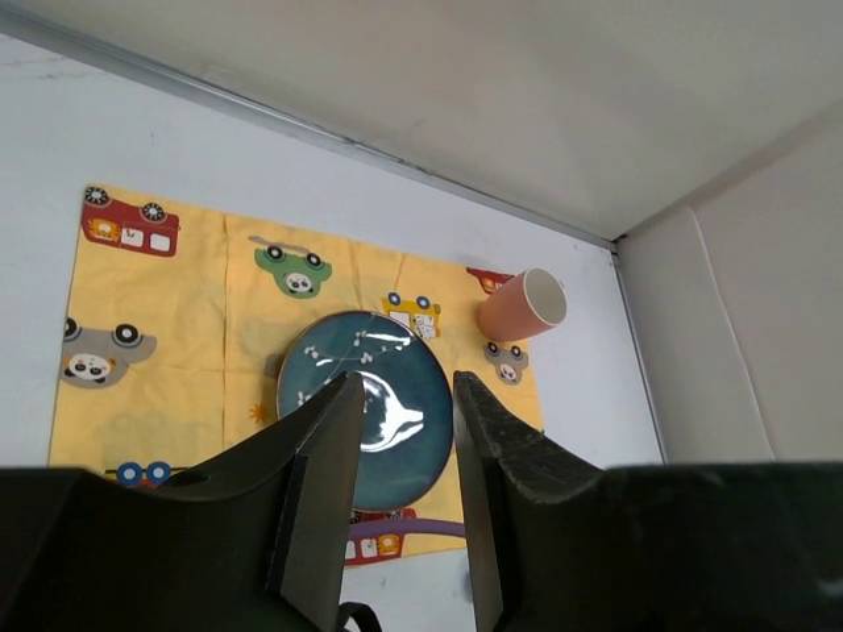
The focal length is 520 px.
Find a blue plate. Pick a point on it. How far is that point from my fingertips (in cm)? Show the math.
Where the fingertips would meet: pixel (404, 379), depth ≈ 14.9 cm
Blue plate: pixel (408, 428), depth ≈ 57.2 cm
Forward = object depth - fingertip depth = 57.2 - 14.9 = 42.3 cm
Right of the fingertips ≈ -1.2 cm
Down from the fingertips ≈ 10.0 cm
Distance = √(forward² + right² + down²) = √(42.3² + (-1.2)² + 10.0²) = 43.5 cm
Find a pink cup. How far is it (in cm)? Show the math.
Position in the image: (528, 306)
Opposite edges: (480, 329), (561, 288)
Apparent span = √((561 - 480)² + (329 - 288)²) = 91 px
Real span ≈ 12.1 cm
Depth = focal length × real span / apparent span = 520 × 12.1 / 91 = 69.1 cm
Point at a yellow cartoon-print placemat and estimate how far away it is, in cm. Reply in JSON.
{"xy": [191, 296], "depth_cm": 49.3}
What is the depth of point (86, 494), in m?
0.037
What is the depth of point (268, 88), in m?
0.615
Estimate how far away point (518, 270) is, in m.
0.815
